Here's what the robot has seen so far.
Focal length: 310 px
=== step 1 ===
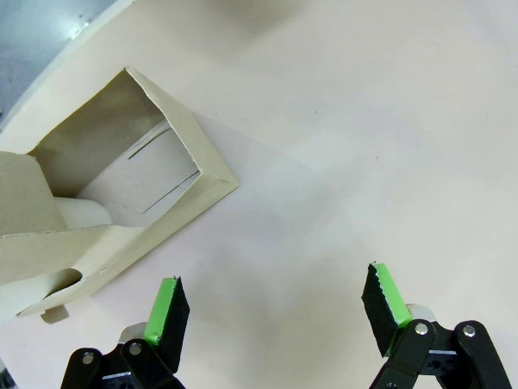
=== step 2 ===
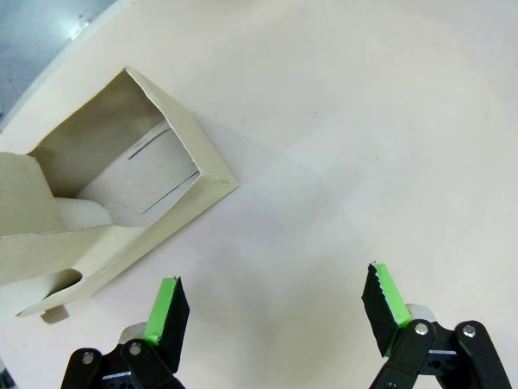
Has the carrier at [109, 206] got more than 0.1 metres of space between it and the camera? Yes.
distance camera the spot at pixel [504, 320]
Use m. 0.202 metres.
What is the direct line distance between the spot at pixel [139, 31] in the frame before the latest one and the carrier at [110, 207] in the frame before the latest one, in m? 0.175 metres.
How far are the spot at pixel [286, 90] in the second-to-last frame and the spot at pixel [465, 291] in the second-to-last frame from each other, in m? 0.223 metres.
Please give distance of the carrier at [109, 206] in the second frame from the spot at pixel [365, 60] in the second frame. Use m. 0.254 metres.
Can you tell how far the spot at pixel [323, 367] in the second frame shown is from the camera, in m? 0.222 metres.
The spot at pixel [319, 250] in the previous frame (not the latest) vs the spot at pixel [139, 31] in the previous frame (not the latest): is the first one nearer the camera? Yes.
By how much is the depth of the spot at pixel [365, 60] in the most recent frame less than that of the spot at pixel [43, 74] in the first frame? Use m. 1.073 metres.
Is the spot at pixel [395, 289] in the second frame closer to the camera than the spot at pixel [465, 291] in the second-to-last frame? Yes.
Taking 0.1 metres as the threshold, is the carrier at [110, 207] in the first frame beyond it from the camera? Yes.
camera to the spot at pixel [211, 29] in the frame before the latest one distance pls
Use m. 0.256 metres.
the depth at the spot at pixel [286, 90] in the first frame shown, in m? 0.243 metres.
